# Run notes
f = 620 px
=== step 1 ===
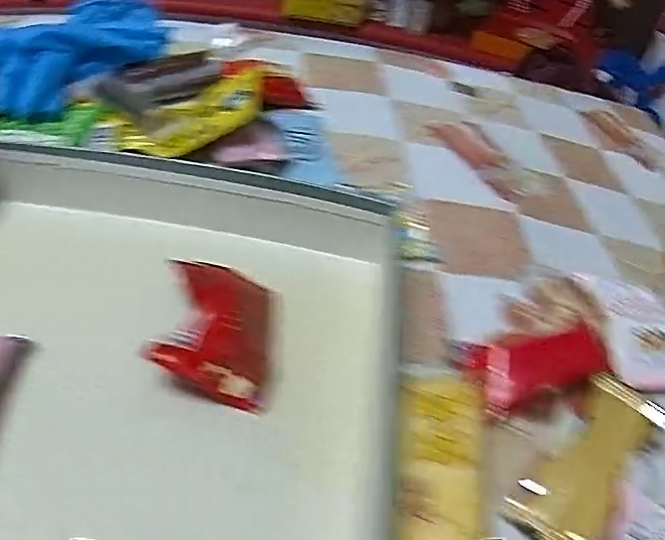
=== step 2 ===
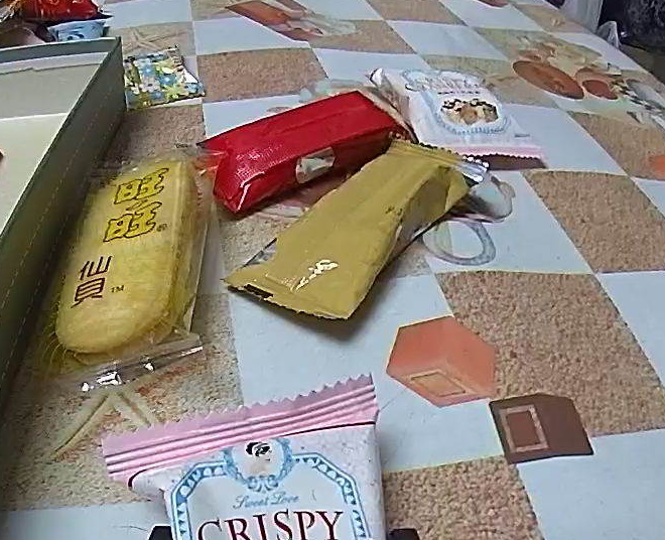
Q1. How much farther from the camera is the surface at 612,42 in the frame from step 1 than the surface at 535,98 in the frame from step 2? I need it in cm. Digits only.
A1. 117.0

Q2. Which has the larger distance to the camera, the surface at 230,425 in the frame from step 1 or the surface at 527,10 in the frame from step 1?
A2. surface at 527,10 in the frame from step 1

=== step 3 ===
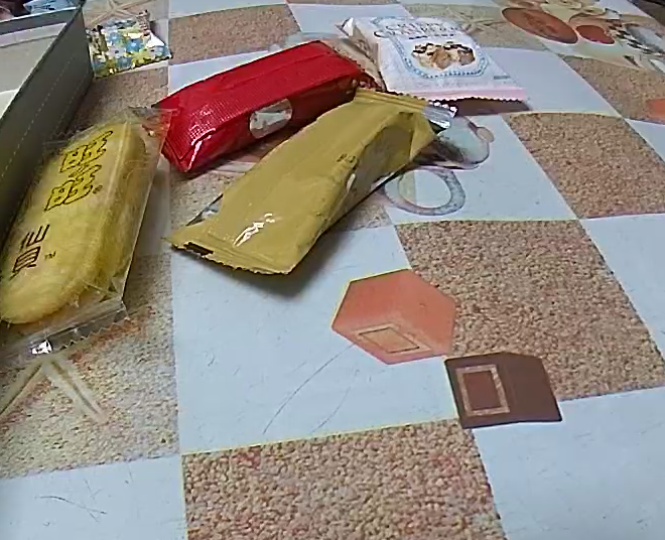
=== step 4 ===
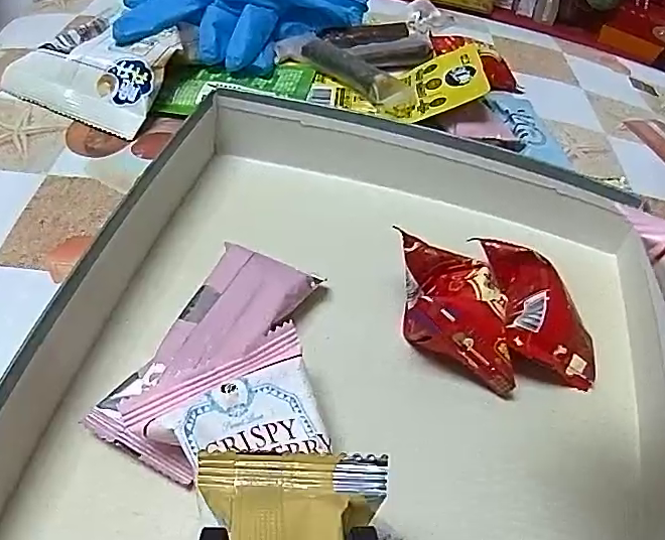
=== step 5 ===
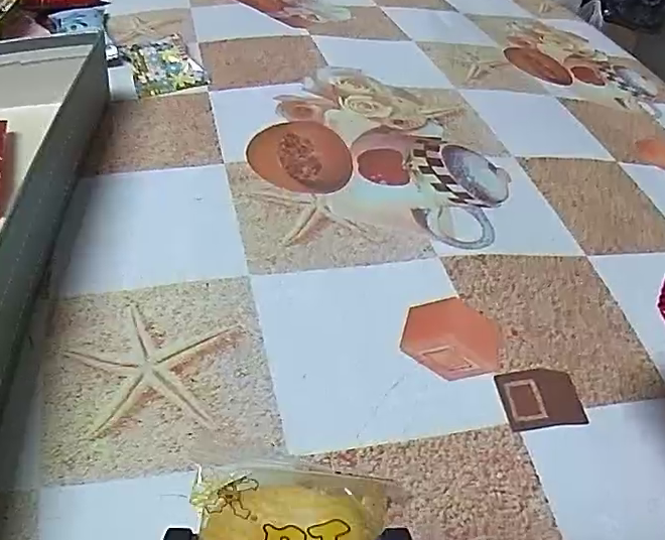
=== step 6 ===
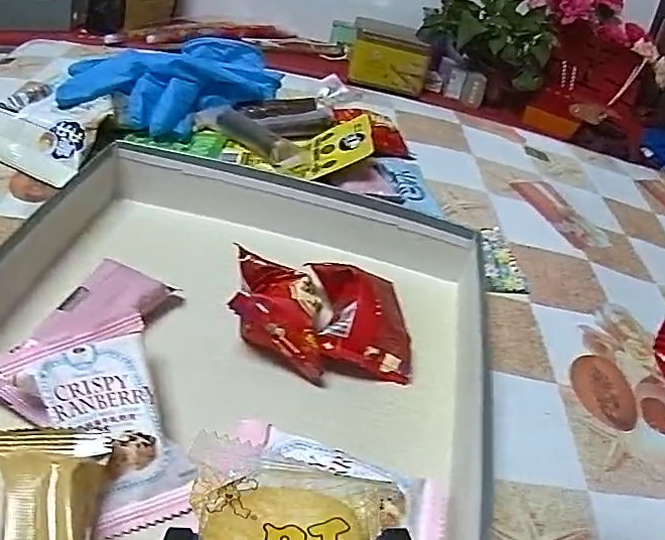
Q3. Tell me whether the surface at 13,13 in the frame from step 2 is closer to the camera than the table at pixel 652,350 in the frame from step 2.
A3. Nope.

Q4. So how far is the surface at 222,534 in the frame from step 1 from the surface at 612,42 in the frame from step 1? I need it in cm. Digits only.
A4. 169.1

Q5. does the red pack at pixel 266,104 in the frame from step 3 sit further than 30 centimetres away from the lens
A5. Nope.

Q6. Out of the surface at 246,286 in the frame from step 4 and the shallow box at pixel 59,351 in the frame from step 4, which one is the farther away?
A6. surface at 246,286 in the frame from step 4

